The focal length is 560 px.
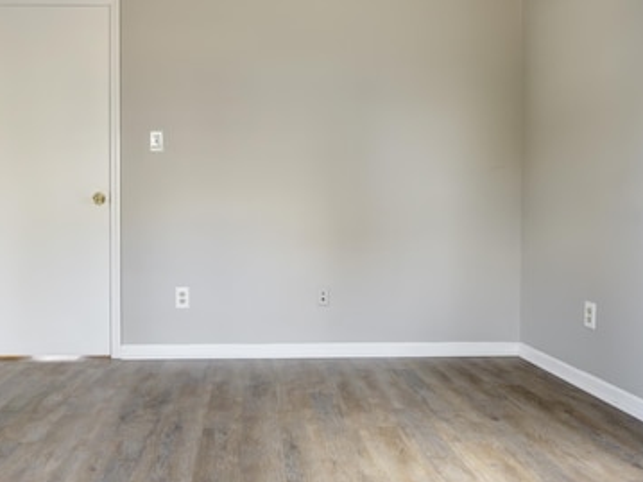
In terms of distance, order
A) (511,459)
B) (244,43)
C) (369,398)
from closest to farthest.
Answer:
1. (511,459)
2. (369,398)
3. (244,43)

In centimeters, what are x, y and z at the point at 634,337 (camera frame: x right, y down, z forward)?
(131, 40, 258)

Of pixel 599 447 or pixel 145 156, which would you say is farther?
pixel 145 156

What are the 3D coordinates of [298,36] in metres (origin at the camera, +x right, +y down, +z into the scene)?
(-0.15, -1.19, 3.20)

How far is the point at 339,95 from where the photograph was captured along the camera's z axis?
10.7 feet

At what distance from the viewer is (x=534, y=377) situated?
312cm

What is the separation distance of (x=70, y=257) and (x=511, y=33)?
2.89 meters

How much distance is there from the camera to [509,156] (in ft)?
11.3

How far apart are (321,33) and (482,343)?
80.9 inches

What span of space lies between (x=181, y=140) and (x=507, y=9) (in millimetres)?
2060

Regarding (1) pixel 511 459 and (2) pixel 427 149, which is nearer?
(1) pixel 511 459

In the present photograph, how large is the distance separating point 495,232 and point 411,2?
143 centimetres

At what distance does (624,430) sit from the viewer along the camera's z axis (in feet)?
7.93

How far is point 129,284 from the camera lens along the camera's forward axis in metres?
3.13

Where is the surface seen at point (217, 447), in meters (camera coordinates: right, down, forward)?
(-0.39, 0.76, 2.06)

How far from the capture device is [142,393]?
2602 mm

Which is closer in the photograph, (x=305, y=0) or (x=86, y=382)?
(x=86, y=382)

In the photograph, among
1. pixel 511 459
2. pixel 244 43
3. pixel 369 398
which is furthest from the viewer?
pixel 244 43

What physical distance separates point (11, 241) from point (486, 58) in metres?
2.97

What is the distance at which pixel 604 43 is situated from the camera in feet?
8.93

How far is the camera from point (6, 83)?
2962mm

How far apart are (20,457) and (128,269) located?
138cm

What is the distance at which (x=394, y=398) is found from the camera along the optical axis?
2679 millimetres
